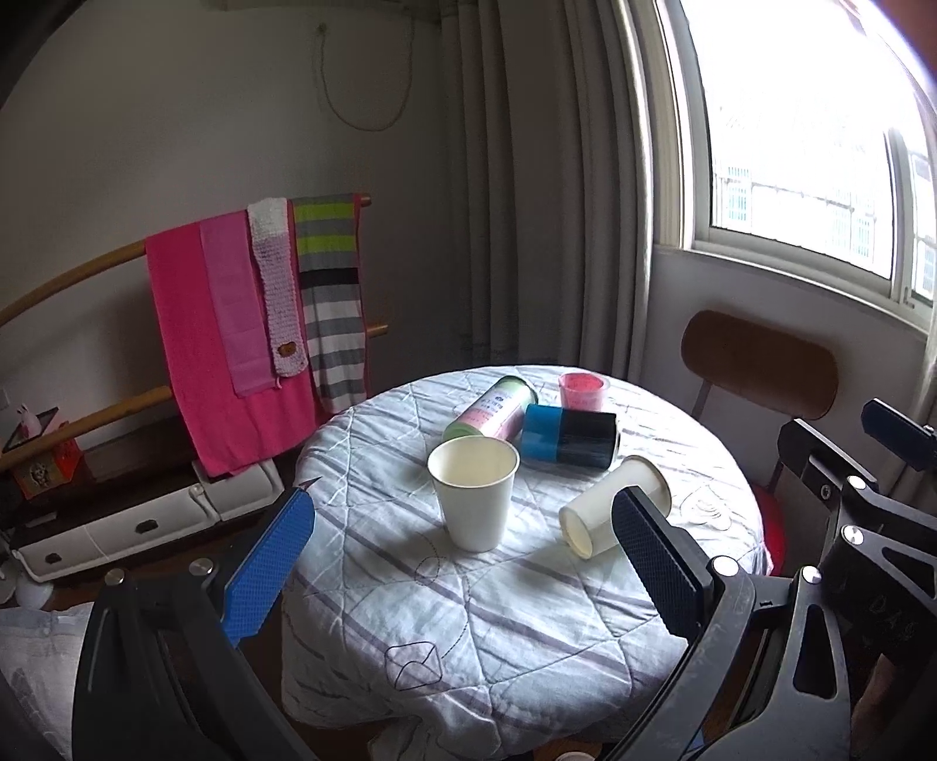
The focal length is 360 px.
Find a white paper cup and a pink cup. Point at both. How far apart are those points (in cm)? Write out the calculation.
White paper cup: pixel (587, 516), depth ≈ 26.6 cm
Pink cup: pixel (580, 389), depth ≈ 47.2 cm
Offset in the image plane ≈ 11.8 cm
Depth offset = 47.2 − 26.6 = 20.6 cm
Distance = √(offset in the image plane² + depth offset²) = √(11.8² + 20.6²) = 23.7 cm
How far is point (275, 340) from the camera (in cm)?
101.8
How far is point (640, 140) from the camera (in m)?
0.687
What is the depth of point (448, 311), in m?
1.693
